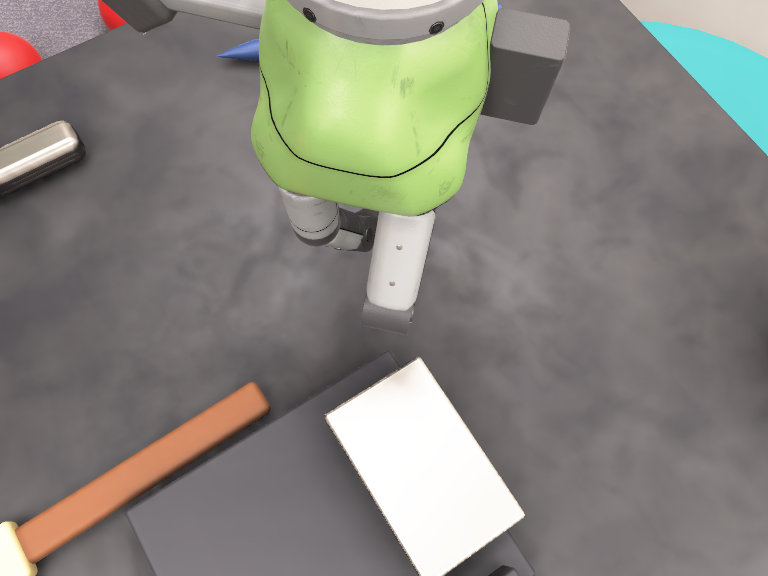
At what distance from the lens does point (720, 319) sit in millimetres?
346

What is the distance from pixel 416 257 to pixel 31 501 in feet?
0.746

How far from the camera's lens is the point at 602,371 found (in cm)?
33.4

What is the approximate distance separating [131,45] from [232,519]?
0.291 meters

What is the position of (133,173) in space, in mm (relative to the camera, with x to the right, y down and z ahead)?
(-143, -65, 366)

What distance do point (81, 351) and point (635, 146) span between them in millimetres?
331

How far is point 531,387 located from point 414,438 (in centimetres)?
8.7

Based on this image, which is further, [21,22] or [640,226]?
[21,22]

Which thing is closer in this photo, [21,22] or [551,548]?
[551,548]

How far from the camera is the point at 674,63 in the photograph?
15.94 inches

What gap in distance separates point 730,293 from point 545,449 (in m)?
0.138

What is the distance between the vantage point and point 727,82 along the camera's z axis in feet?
2.126

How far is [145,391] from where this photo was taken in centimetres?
32.4

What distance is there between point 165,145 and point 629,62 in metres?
0.289

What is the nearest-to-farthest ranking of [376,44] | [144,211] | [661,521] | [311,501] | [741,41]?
1. [376,44]
2. [311,501]
3. [661,521]
4. [144,211]
5. [741,41]

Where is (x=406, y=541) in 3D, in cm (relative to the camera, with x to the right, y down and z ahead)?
(0.9, 10.1, 25.7)

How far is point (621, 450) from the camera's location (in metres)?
0.320

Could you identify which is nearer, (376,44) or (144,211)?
(376,44)

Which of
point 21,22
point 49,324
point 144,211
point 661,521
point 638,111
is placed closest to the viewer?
point 661,521

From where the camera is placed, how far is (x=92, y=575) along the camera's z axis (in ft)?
0.964

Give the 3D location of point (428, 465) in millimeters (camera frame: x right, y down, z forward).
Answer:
(19, 74, 268)

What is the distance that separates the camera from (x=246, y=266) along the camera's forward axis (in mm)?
349

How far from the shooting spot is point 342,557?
0.279 metres
